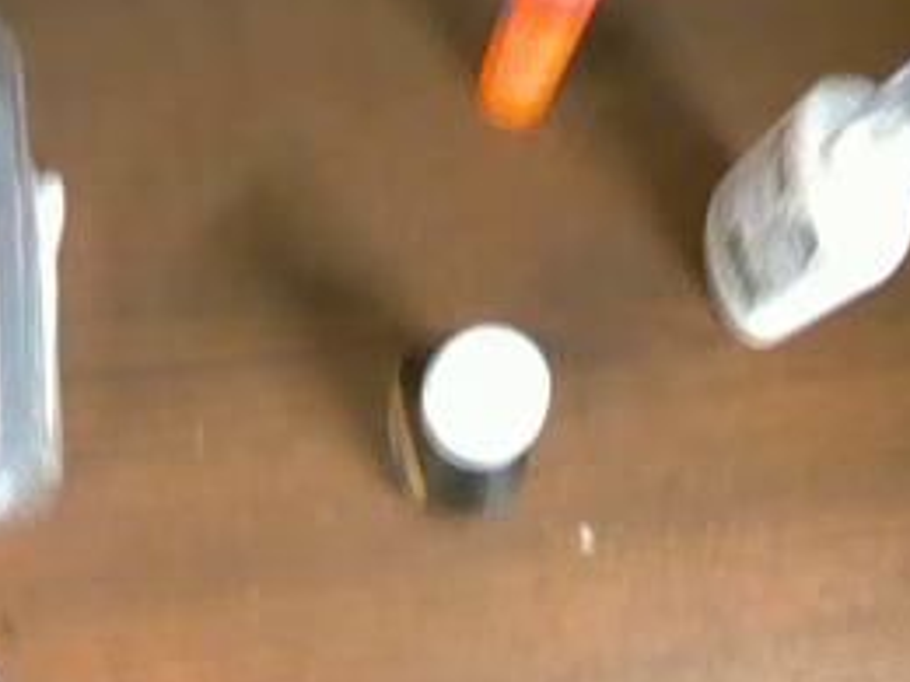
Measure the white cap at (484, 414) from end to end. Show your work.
Physical size ≈ 3.5 cm
Endpoints: (484, 327), (484, 470)
Size in the image = 470 - 327 = 143 px
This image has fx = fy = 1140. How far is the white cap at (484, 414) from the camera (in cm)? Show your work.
Depth = focal length · physical size / size in the image = 1140 · 3.5 / 143 = 27.9 cm
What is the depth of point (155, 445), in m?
0.365
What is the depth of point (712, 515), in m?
0.392
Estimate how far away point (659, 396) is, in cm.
40.1
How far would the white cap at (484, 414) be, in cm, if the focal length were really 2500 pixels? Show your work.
Depth = focal length · physical size / size in the image = 2500 · 3.5 / 143 = 61.2 cm
